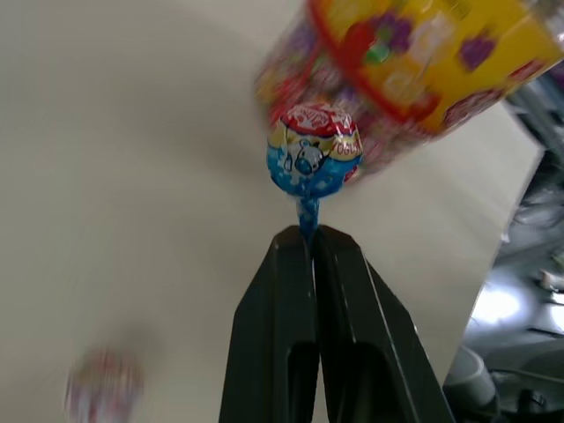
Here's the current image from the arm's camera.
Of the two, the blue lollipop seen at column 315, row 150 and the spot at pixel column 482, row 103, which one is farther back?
the spot at pixel column 482, row 103
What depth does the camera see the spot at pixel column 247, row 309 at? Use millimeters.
about 67 mm
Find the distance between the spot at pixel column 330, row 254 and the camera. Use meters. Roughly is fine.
about 0.08 m
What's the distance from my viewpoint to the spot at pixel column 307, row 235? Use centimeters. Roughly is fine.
about 10 cm
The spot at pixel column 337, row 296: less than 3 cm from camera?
no
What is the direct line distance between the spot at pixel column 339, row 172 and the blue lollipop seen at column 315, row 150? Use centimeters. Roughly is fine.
about 1 cm
